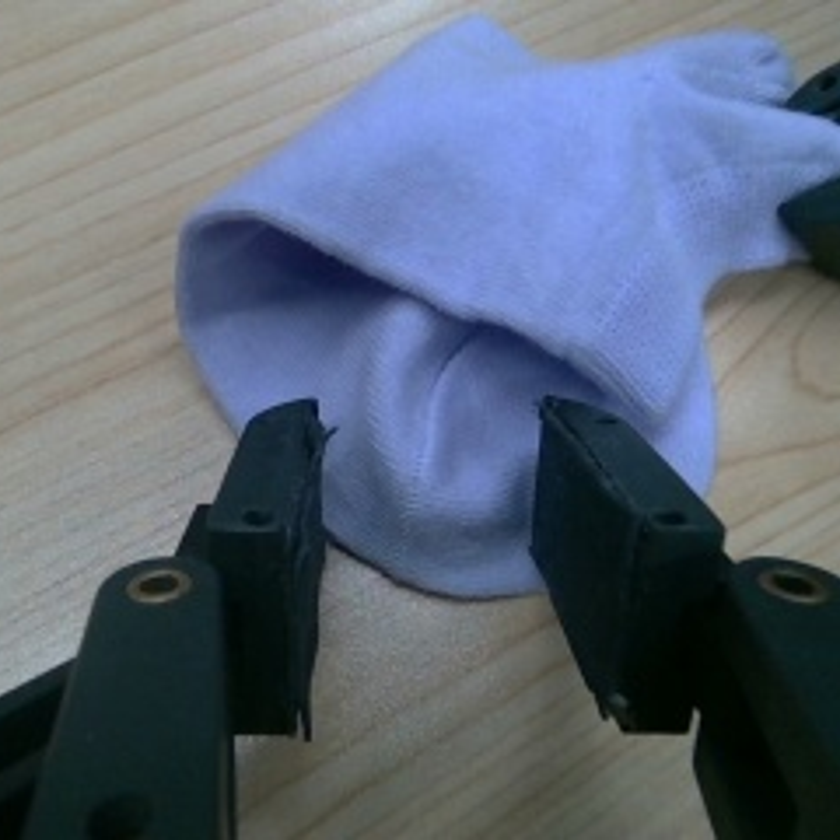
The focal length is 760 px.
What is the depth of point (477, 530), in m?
0.097
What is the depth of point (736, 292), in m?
0.133
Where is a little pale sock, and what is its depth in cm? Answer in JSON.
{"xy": [460, 264], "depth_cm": 9.0}
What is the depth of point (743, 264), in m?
0.125
